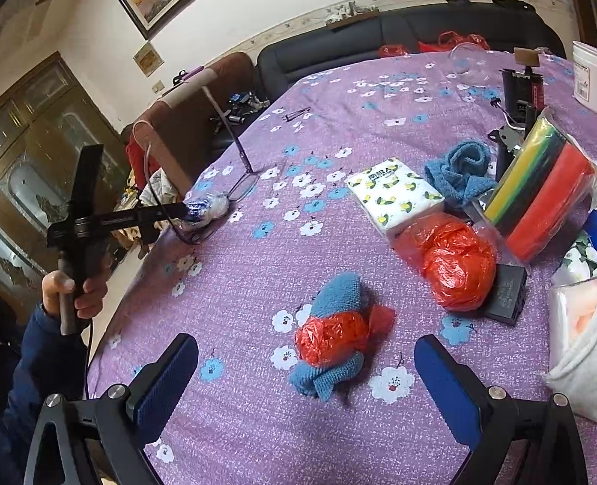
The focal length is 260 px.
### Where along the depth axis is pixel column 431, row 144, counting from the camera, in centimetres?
24 centimeters

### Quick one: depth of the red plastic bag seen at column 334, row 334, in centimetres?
13 centimeters

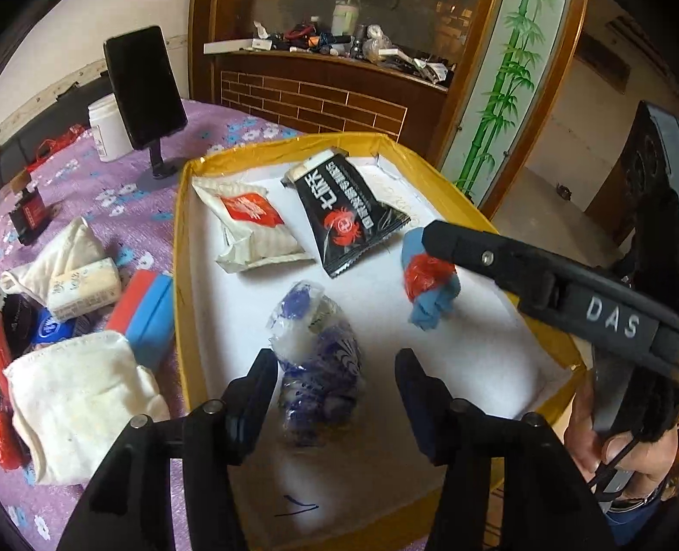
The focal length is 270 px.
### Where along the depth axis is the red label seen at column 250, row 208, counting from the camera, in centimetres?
18 centimeters

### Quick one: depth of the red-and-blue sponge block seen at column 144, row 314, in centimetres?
14 centimeters

